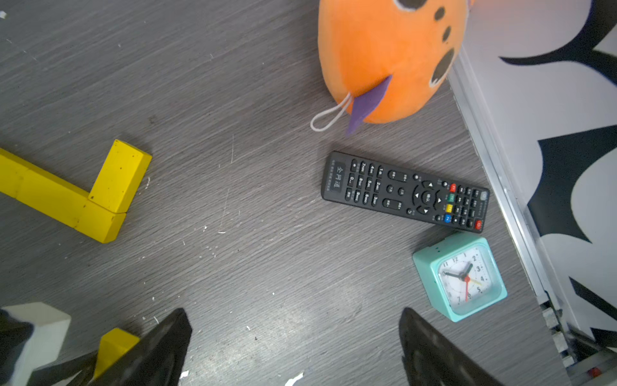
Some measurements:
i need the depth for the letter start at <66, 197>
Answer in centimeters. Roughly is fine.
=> ~21 cm
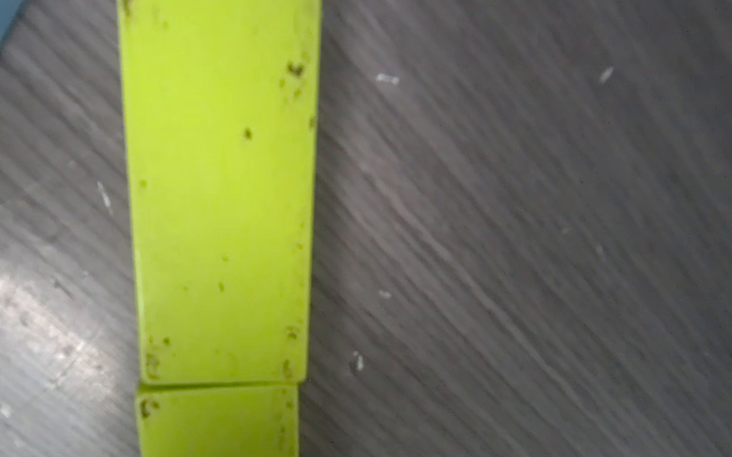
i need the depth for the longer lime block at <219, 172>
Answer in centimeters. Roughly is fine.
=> ~6 cm
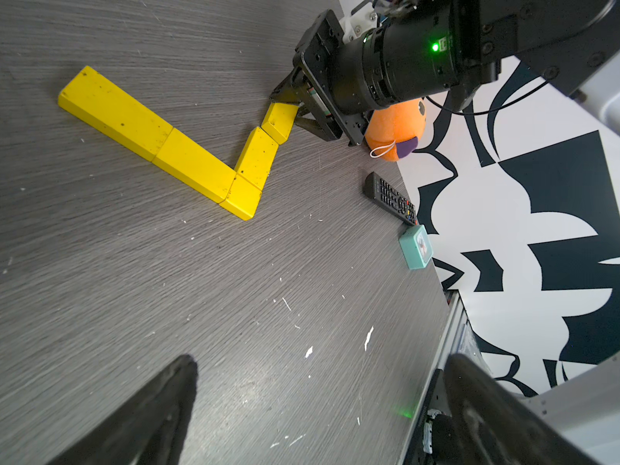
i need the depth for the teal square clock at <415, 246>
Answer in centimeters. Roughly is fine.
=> ~46 cm
